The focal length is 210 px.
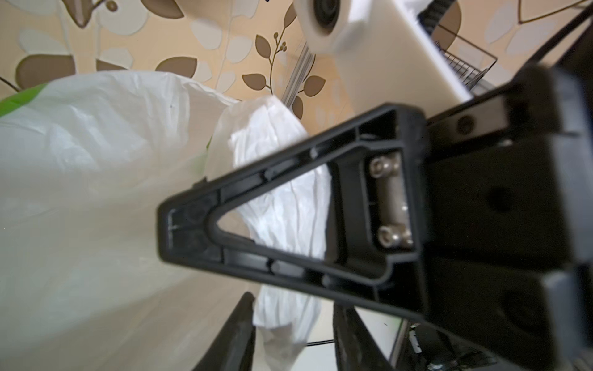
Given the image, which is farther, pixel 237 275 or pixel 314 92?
pixel 314 92

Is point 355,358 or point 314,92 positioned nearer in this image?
point 355,358

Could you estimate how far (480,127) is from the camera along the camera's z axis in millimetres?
60

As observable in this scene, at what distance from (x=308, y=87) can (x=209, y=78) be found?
0.379m

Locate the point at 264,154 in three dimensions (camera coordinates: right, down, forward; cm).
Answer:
(-1.1, -1.0, 7.3)

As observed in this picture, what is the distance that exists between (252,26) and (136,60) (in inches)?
11.91

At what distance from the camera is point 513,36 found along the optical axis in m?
0.466

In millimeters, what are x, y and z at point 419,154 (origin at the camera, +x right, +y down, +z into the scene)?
(39, -9, 66)

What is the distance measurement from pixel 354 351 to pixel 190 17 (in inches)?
24.52

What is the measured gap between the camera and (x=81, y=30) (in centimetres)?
37.2

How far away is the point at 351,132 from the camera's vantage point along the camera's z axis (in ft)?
0.210

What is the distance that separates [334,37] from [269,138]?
0.201ft

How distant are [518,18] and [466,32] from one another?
0.089 m

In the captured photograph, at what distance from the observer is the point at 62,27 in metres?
0.355

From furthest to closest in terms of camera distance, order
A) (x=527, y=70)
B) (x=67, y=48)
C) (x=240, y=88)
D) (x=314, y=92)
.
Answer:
(x=314, y=92), (x=240, y=88), (x=67, y=48), (x=527, y=70)

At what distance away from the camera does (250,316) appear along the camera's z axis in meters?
0.073

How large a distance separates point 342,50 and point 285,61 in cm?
72.6

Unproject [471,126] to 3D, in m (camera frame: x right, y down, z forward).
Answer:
(0.053, -0.017, 0.063)

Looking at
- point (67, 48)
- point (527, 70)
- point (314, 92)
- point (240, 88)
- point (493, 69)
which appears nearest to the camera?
point (527, 70)

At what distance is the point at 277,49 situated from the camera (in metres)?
0.681

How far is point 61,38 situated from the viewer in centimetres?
36.2

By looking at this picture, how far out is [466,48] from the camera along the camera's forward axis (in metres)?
0.508

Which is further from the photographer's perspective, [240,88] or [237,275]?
[240,88]
